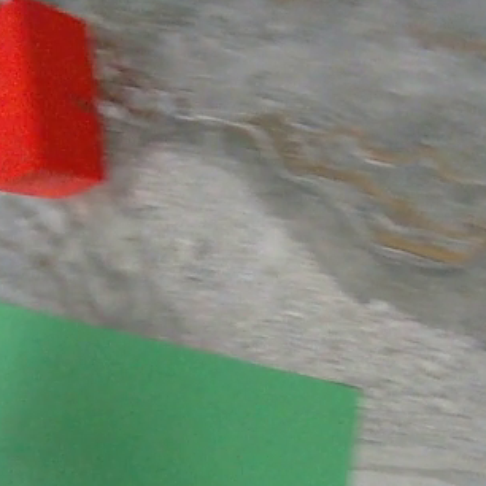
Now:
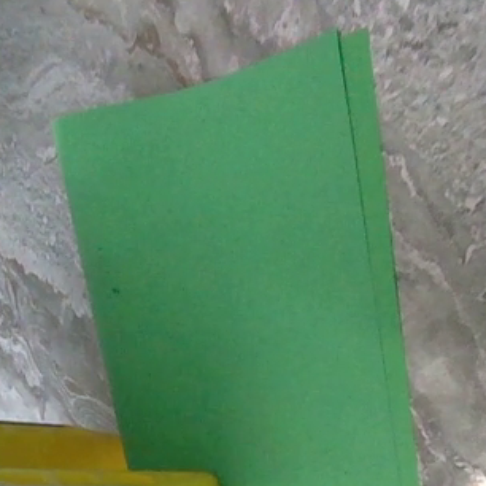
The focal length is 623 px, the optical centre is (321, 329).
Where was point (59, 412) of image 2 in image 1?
out of view
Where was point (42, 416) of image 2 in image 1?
out of view
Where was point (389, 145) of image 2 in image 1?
[186, 329]
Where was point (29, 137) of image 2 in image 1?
out of view
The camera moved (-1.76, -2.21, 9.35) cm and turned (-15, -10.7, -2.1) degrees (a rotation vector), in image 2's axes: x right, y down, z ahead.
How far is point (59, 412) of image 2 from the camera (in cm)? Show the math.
Match in image 1: out of view, so can't triangulate
Depth by eye ≈ 24.9 cm
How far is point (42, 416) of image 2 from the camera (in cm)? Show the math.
Match in image 1: out of view, so can't triangulate
Depth by eye ≈ 26.3 cm
